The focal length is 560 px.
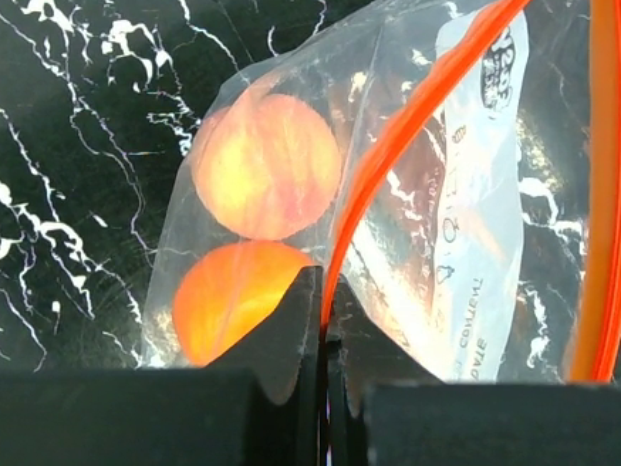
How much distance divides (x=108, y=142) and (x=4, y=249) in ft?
0.298

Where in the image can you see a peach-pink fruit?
(266, 162)

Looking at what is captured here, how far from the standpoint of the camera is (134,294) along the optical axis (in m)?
0.351

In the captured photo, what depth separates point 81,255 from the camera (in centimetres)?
34.8

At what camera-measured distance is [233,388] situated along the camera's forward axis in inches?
1.43

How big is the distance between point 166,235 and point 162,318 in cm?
5.2

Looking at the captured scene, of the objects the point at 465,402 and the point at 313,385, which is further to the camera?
the point at 313,385

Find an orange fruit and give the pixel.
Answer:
(230, 299)

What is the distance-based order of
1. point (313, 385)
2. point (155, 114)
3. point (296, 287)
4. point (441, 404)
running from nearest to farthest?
point (441, 404), point (313, 385), point (296, 287), point (155, 114)

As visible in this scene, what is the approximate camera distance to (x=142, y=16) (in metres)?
0.344

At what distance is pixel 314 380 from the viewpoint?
0.078 m

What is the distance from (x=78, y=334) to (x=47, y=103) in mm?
144

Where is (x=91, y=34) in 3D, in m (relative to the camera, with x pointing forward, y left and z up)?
(0.343, 0.135, 0.123)

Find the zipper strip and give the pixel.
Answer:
(370, 175)

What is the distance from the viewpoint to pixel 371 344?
0.093 meters

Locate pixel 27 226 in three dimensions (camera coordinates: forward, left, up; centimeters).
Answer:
(34.6, 17.4, 0.4)

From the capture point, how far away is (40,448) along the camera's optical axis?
1.26 inches

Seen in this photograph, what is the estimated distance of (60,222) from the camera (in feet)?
1.138

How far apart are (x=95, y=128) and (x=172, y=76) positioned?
0.188 ft
